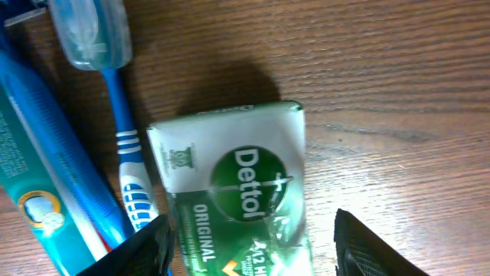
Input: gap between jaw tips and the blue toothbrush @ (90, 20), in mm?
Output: 92 mm
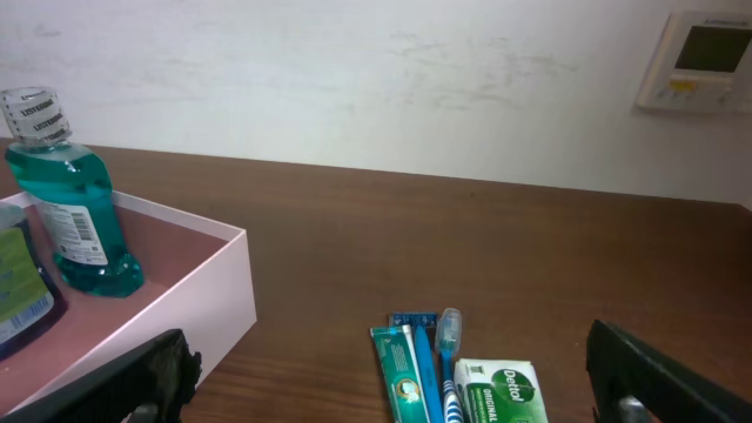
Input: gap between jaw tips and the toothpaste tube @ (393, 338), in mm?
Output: 222 mm
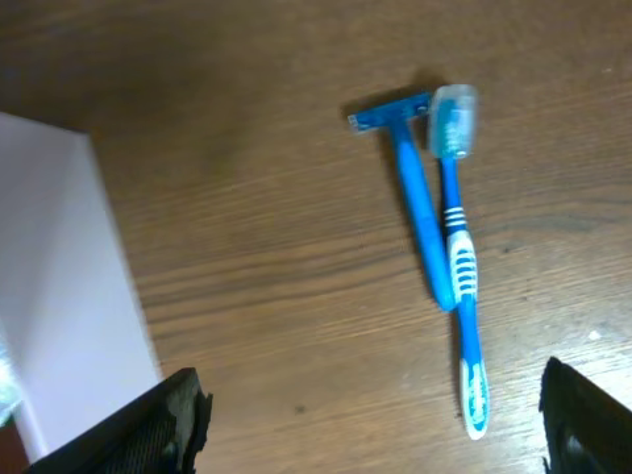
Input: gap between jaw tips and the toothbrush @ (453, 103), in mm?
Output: 166 mm
